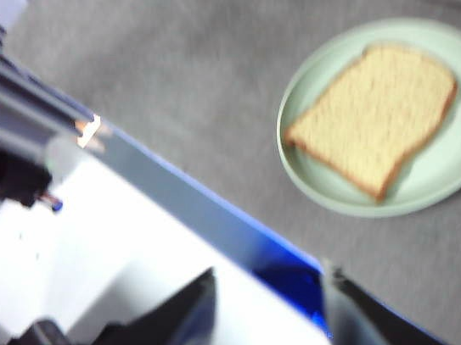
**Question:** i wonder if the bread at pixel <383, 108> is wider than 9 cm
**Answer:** Yes.

